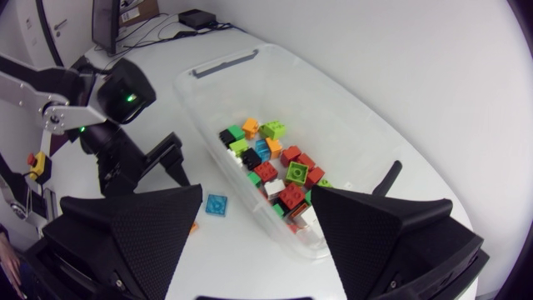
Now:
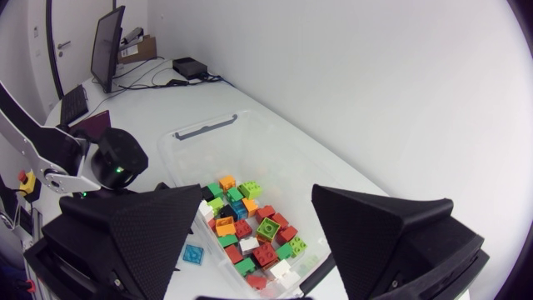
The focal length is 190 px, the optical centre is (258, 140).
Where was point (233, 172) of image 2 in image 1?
[255, 111]
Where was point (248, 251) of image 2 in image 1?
[274, 195]
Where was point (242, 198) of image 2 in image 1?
[266, 138]
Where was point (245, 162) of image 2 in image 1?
[267, 101]
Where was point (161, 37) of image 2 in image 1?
out of view
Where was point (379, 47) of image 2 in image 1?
out of view
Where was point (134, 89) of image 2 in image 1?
[140, 47]
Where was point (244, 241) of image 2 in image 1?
[269, 184]
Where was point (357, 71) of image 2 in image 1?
[378, 13]
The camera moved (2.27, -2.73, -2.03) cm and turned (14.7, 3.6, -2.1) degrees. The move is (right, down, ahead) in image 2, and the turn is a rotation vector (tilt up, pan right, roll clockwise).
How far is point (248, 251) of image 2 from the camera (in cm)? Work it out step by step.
In image 1: (274, 195)
Lens distortion: too large to triangulate
Estimated depth ≈ 28.8 cm
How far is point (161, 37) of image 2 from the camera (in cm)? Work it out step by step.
In image 1: out of view, so can't triangulate
Estimated depth ≈ 151.2 cm
